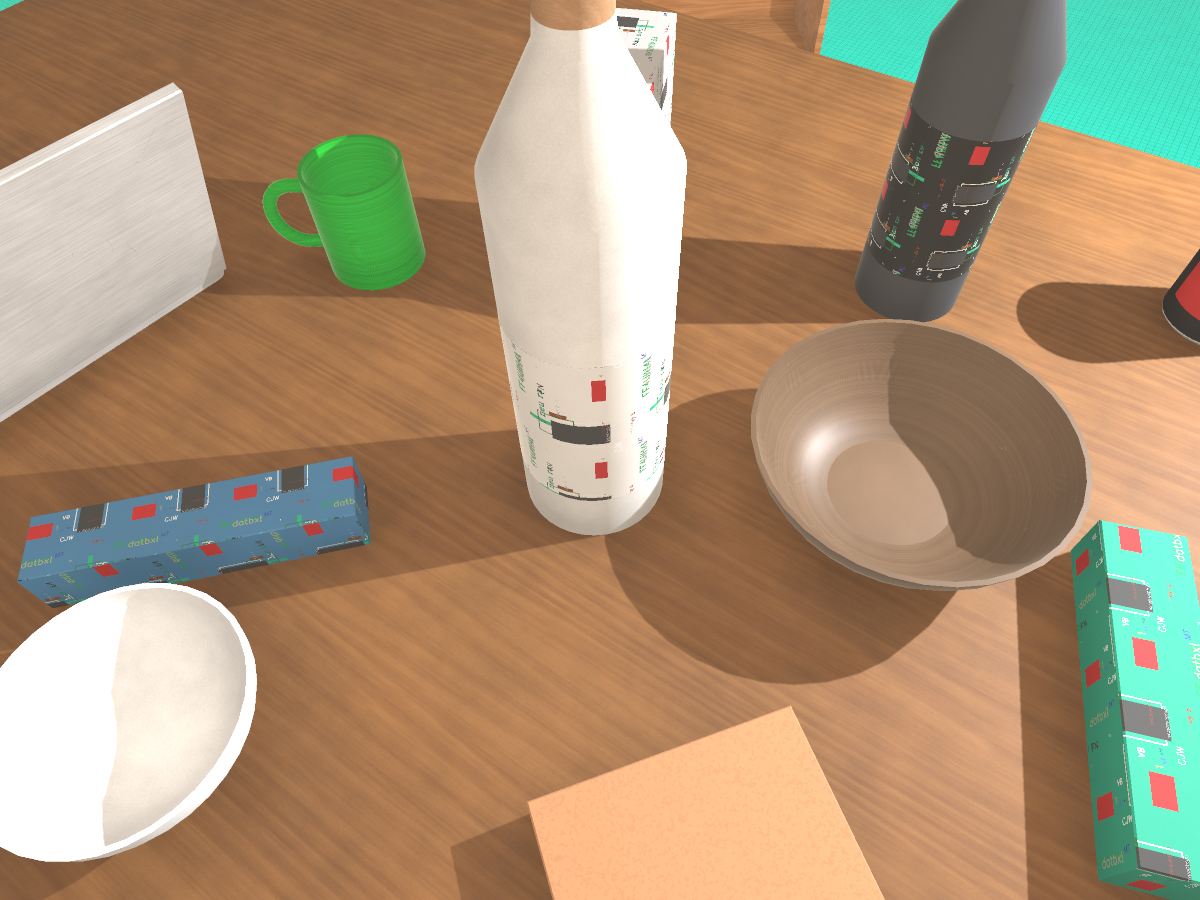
Guess how far the mug at [359, 223] is from the lens. I need it in centimetres. Reply in plain English.
Measured from the camera, the mug at [359, 223] is 57.8 cm away.
how far away is the surface at [1012, 798] from the camera in this shot
I need it in centimetres. Reply in plain English.
The estimated depth of the surface at [1012, 798] from the camera is 40.5 cm.
What depth would a depth sensor at the camera report for the surface at [151, 167], in centimetres? Reply in plain English.
The depth of the surface at [151, 167] is 49.3 cm.
Tell me the distance from the viewpoint to the bowl at [920, 455]. I need it in centimetres. Reply in plain English.
The bowl at [920, 455] is at a depth of 52.3 cm.
camera to the bottle at [584, 265] distance pls
I need it in centimetres. Reply in plain English.
The range from the camera to the bottle at [584, 265] is 32.2 cm.
